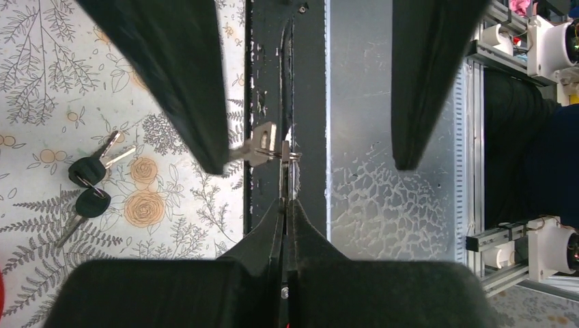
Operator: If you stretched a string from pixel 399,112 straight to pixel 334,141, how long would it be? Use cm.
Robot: It comes to 36.8 cm.
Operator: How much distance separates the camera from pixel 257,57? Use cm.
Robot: About 38.4 cm.
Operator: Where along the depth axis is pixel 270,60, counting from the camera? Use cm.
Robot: About 39.3 cm from the camera.
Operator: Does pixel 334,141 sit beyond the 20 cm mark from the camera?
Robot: yes
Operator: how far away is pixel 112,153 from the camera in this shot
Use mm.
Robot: About 299 mm.
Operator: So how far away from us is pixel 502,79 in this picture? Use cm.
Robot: 71.2 cm, roughly.
